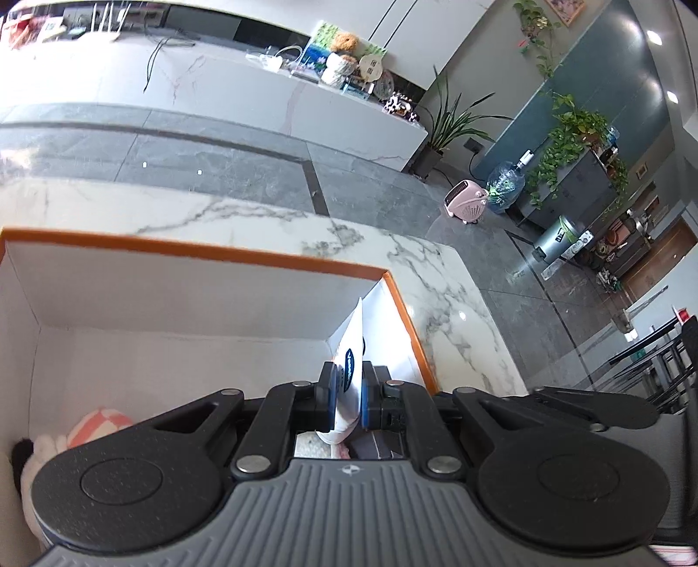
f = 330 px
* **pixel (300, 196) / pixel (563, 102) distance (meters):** 2.08
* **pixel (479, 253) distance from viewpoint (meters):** 1.72
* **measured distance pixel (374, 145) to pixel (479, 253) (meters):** 0.84
